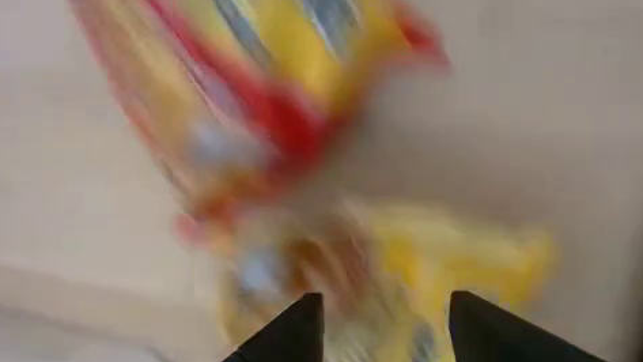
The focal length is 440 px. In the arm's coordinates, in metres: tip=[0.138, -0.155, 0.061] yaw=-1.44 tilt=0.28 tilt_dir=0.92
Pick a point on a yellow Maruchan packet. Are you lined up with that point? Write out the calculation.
Yellow Maruchan packet: at (388, 256)
Spot straight below the gripper: (406, 256)
Error right in the image ≈ -0.007 m
Error up in the image ≈ -0.001 m
Image right, in the arm's axes = (cos(yaw), sin(yaw)) = (cos(-1.44), sin(-1.44)) = (0.130, -0.991)
Image up, in the arm's axes = (-sin(yaw), cos(yaw)) = (0.991, 0.130)
Move = error right * image right + error up * image up = -0.007 * (0.130, -0.991) + (-0.001) * (0.991, 0.130) = (-0.002, 0.007) m
Target = tip + move = (0.138, -0.155) + (-0.002, 0.007) = (0.136, -0.148) m
Distance to move = sqrt((-0.002)^2 + 0.007^2) = 0.007 m
Lined up (within 0.02 m)? 0.007 < 0.02, so yes
